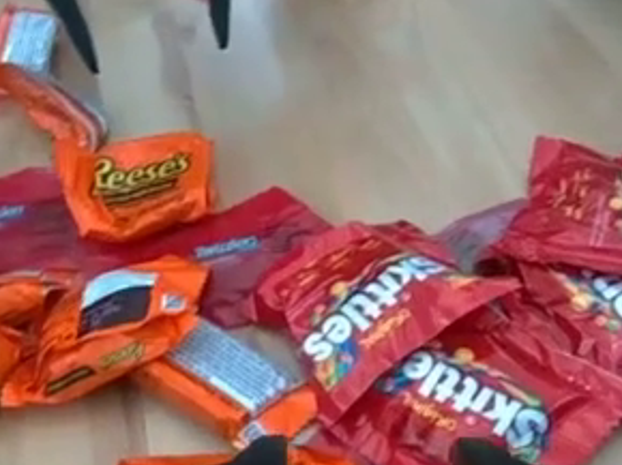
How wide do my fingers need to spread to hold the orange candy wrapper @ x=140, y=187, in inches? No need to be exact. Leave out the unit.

2

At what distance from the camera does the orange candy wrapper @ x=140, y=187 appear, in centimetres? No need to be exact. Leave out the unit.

30

